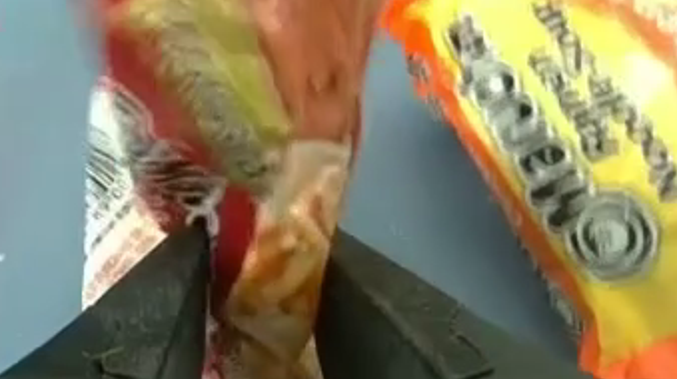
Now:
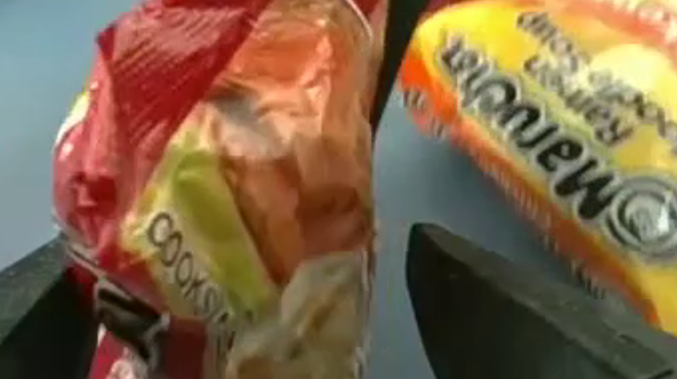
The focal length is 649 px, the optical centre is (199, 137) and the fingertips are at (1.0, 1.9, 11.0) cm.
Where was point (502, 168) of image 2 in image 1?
[486, 161]
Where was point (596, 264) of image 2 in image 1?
[552, 271]
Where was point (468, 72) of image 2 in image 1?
[471, 55]
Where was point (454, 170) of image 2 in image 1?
[445, 151]
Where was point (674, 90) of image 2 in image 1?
[668, 108]
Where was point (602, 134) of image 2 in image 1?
[586, 142]
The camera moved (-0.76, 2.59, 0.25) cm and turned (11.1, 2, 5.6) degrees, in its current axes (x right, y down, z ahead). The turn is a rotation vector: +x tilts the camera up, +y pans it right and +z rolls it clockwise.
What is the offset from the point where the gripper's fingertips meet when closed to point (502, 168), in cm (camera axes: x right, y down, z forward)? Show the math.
Same point in image 1: (486, 161)
Lens distortion: small
Without the rotation = (486, 161) rotated by (-11.1, -2, -5.6) degrees = (472, 260)
Shift in y = 260 − 168 = 92 px
Pixels from centre = 260 − 137 = 123 px
Depth = (focal length × move down − pixels from centre × move ahead) ÷ shift = (649 × 2.59 − 123 × 0.25) ÷ 92 = (1680.91 − 30.75) ÷ 92 = 1650.16 ÷ 92 = 17.9 cm
Right of the camera = (x − centre x) × depth ÷ focal length = (502 − 199) × 17.9 ÷ 649 = 8.4 cm
Down from the camera = (y − centre y) × depth ÷ focal length = (168 − 137) × 17.9 ÷ 649 = 0.9 cm
Offset = (right, down, depth) − fingertips = (8.4, 0.9, 17.9) − (1.0, 1.9, 11.0) = (7.4, -1.0, 6.9) cm
If I closed now, would that point be between the fingertips? no
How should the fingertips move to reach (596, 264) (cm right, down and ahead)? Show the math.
Same point in image 1: (552, 271)
Lens distortion: small
Without the rotation = (552, 271) rotated by (-11.1, -2, -5.6) degrees = (560, 369)
Shift in y = 369 − 264 = 105 px
Pixels from centre = 369 − 137 = 232 px
Depth = (focal length × move down − pixels from centre × move ahead) ÷ shift = (649 × 2.59 − 232 × 0.25) ÷ 105 = (1680.91 − 58) ÷ 105 = 1622.91 ÷ 105 = 15.5 cm
Right of the camera = (x − centre x) × depth ÷ focal length = (596 − 199) × 15.5 ÷ 649 = 9.5 cm
Down from the camera = (y − centre y) × depth ÷ focal length = (264 − 137) × 15.5 ÷ 649 = 3.0 cm
Offset = (right, down, depth) − fingertips = (9.5, 3.0, 15.5) − (1.0, 1.9, 11.0) = (8.5, 1.1, 4.5) cm
If I closed now, would that point be between the fingertips? no
